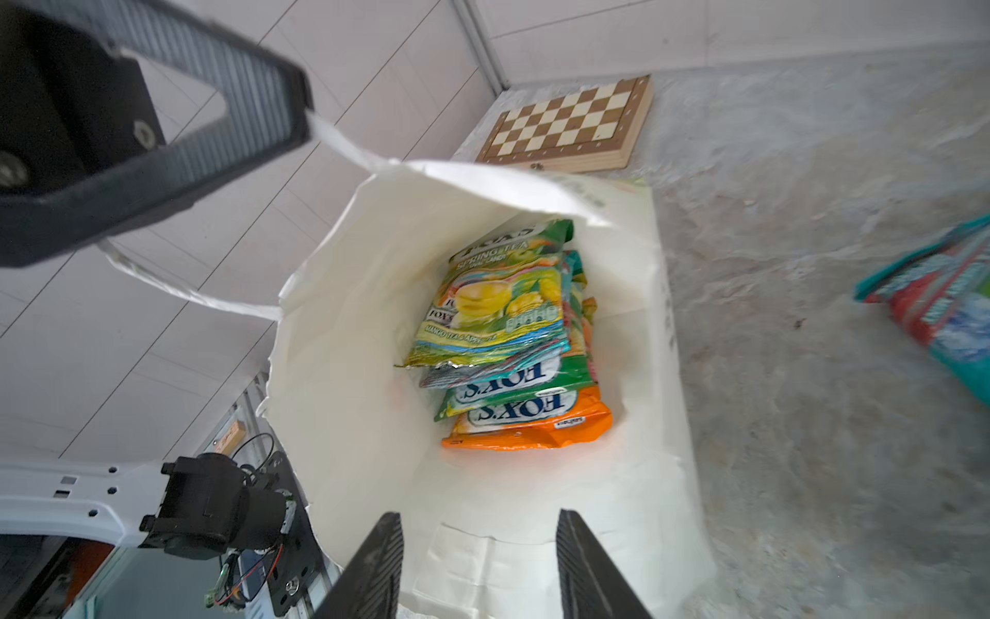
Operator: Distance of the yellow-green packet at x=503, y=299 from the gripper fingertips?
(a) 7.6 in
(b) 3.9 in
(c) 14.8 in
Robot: a
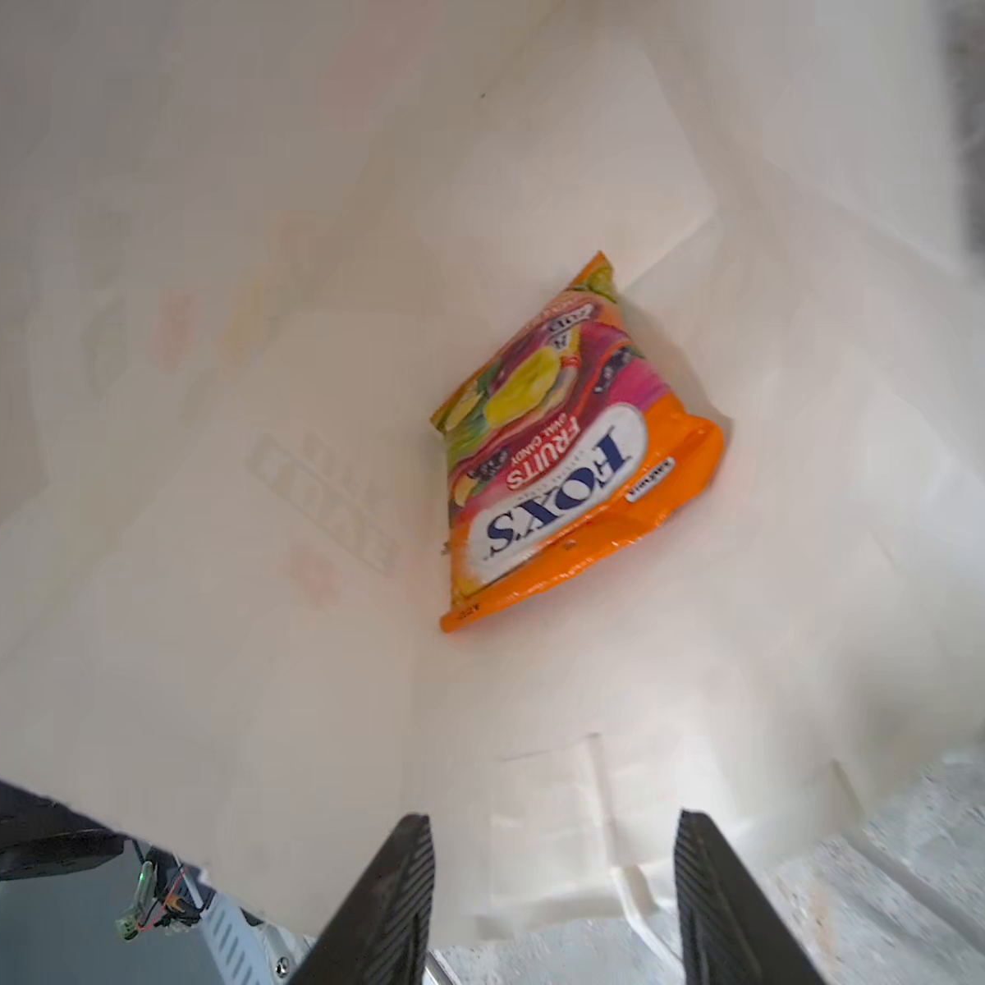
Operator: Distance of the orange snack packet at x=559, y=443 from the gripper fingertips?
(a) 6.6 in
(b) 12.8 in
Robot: a
